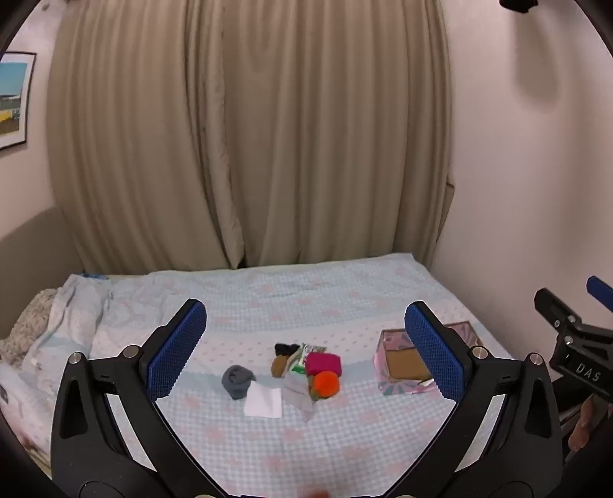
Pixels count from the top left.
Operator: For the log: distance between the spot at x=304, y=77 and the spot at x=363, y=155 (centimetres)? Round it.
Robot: 43
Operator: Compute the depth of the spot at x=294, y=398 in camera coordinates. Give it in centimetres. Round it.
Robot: 52
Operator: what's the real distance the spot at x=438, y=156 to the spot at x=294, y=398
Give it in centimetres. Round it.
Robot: 119
